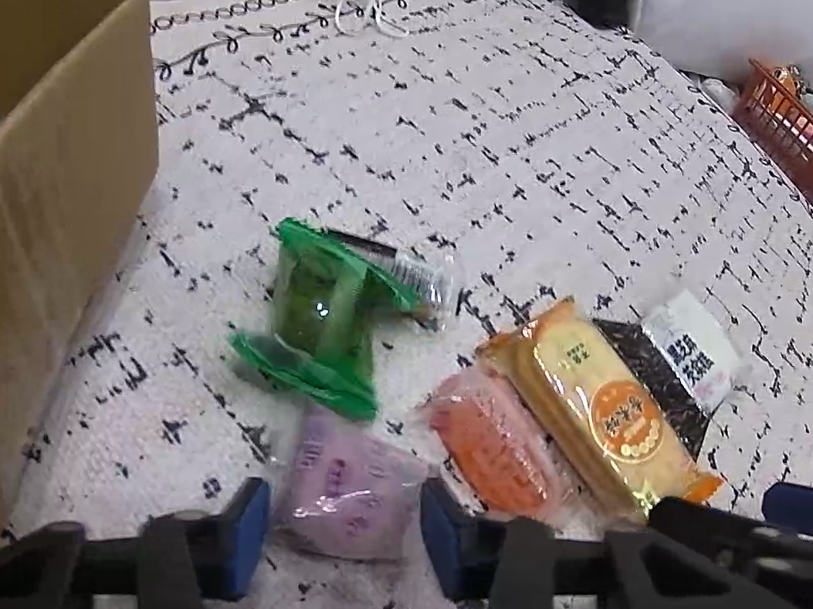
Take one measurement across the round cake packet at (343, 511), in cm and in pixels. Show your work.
Actual size ≈ 3.6 cm
Edge pixels: (328, 557), (370, 431)
Size in pixels = √((370 - 328)² + (557 - 431)²) = 133 px
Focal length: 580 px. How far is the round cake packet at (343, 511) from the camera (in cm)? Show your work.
Depth = focal length × actual size / size in pixels = 580 × 3.6 / 133 = 15.7 cm
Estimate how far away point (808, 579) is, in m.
0.08
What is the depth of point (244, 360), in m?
0.19
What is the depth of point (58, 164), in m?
0.12
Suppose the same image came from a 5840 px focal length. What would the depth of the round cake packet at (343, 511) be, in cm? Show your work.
Depth = focal length × actual size / size in pixels = 5840 × 3.6 / 133 = 158.1 cm
